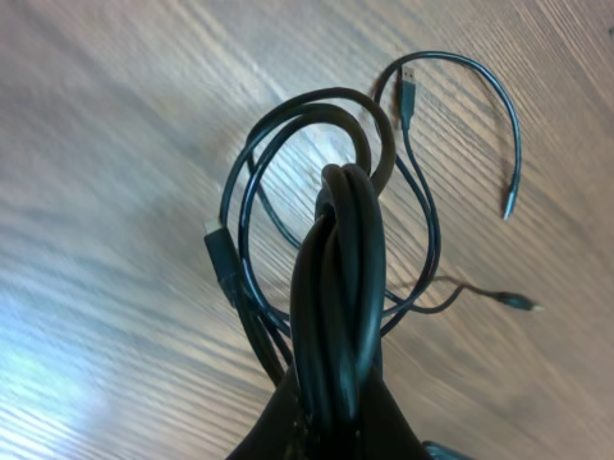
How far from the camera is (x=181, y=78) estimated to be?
11.26 inches

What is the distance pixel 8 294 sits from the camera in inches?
11.18

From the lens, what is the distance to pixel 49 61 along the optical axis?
0.878 ft

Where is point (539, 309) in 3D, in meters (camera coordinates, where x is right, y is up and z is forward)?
(0.234, -0.081, 0.398)

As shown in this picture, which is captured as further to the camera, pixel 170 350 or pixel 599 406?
pixel 599 406

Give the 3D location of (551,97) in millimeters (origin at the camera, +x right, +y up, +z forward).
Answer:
(224, 121, 361)

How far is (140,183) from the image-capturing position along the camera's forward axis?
292 mm

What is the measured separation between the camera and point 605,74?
0.37 m

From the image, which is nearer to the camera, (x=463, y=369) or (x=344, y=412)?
(x=344, y=412)

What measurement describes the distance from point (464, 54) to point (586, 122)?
149 millimetres

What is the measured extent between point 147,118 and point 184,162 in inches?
1.44

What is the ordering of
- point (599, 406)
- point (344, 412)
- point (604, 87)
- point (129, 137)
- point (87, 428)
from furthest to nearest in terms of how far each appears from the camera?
point (599, 406)
point (604, 87)
point (87, 428)
point (129, 137)
point (344, 412)

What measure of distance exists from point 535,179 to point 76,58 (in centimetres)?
37.6

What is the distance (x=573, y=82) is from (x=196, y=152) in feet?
1.12

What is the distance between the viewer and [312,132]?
1.030 ft

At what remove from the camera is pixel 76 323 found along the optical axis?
0.974 feet

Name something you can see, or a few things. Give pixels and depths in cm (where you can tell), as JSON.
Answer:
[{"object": "small plug", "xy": [522, 303], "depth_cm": 39.1}, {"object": "cables", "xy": [338, 256]}, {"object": "flat metal plug", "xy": [407, 91], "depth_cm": 32.4}]

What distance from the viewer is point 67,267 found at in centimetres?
29.0
